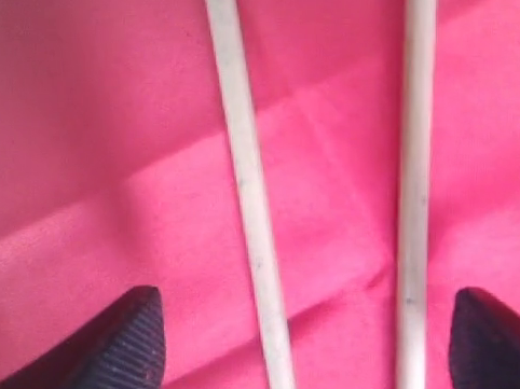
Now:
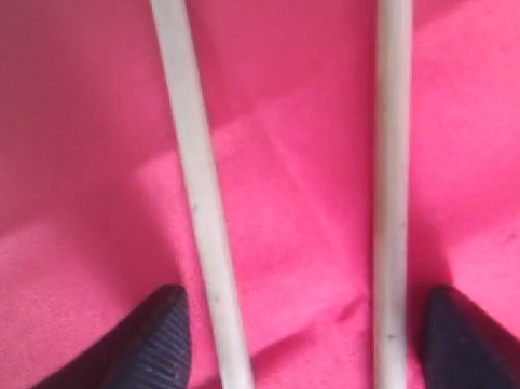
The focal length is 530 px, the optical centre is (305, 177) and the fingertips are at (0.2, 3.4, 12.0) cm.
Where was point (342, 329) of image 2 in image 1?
[370, 296]
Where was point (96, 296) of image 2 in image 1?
[139, 268]
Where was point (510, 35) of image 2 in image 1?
out of view
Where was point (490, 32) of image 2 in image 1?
[509, 27]
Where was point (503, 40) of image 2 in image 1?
out of view
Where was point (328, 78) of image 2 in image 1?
[361, 66]
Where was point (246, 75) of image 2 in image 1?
[287, 63]
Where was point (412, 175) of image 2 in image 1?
[434, 156]
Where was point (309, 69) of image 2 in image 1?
[344, 58]
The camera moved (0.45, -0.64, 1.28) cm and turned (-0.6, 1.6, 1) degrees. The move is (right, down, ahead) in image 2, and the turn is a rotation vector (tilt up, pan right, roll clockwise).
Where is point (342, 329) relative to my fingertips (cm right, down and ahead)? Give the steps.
Match in image 1: (370, 296)
Lens distortion: small
Without the rotation = (370, 296) rotated by (0.6, -1.6, -1) degrees = (357, 289)
Parallax in y = 289 - 329 = -40 px
Pixels from centre = 289 - 177 = 112 px
Depth = (focal length * move down - pixels from centre * move ahead) / parallax = (530 * (-0.64) - 112 * 1.28) / (-40) = (-339.2 - 143.36) / (-40) = -482.56 / (-40) = 12.1 cm
Right of the camera = (x - centre x) * depth / focal length = (342 - 305) * 12.1 / 530 = 0.8 cm
Down from the camera = (y - centre y) * depth / focal length = (329 - 177) * 12.1 / 530 = 3.5 cm
Offset = (right, down, depth) - fingertips = (0.8, 3.5, 12.1) - (0.2, 3.4, 12.0) = (0.6, 0.1, 0.1) cm
Between the fingers? yes
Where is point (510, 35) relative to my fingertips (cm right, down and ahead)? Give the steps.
Match in image 1: out of view, so can't triangulate
Estimated depth ≈ 11.1 cm
Right of the camera = (x - centre x) * depth / focal length = (510 - 305) * 11.1 / 530 = 4.3 cm
Down from the camera = (y - centre y) * depth / focal length = (35 - 177) * 11.1 / 530 = -3.0 cm
Offset = (right, down, depth) - fingertips = (4.3, -3.0, 11.1) - (0.2, 3.4, 12.0) = (4.1, -6.4, -0.9) cm
Between the fingers? no
